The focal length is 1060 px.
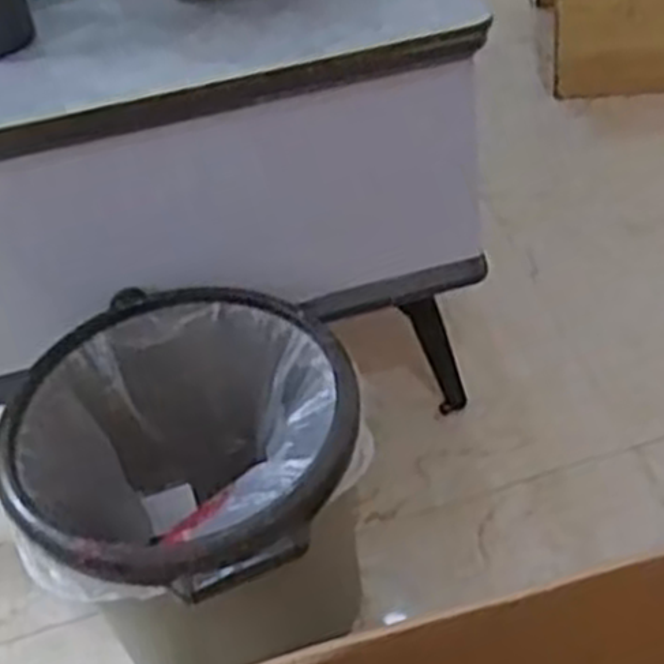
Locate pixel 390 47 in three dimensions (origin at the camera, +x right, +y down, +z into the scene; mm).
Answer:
(44, -215, 793)

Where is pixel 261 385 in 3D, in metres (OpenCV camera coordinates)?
(-0.060, 0.045, 0.917)

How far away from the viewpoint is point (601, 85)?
1.50 metres

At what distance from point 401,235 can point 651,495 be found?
0.38 metres

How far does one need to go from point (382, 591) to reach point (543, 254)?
50.3 cm

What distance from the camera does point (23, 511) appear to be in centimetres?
77.6

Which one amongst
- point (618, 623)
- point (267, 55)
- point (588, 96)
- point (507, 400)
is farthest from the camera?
point (588, 96)

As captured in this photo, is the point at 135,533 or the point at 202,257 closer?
the point at 135,533

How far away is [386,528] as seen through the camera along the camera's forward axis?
1053 millimetres

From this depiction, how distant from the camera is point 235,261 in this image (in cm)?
116.7

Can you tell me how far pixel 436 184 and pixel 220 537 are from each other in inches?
20.08

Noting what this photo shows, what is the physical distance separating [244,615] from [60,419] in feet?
0.75

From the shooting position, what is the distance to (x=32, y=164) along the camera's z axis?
3.494 ft

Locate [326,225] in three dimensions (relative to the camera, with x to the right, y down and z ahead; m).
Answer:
(-0.005, -0.116, 1.155)

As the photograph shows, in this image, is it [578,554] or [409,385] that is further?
[409,385]

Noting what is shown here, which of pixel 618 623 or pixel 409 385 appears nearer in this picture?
pixel 618 623

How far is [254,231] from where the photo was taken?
1.16m

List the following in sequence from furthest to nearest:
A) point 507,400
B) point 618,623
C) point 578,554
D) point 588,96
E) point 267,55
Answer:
point 588,96 > point 507,400 > point 578,554 > point 267,55 > point 618,623

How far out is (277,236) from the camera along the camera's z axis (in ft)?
3.81

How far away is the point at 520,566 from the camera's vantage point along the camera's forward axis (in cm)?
100.1

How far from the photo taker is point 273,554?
29.24 inches

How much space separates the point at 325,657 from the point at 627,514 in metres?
0.47

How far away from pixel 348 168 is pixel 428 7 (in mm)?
294
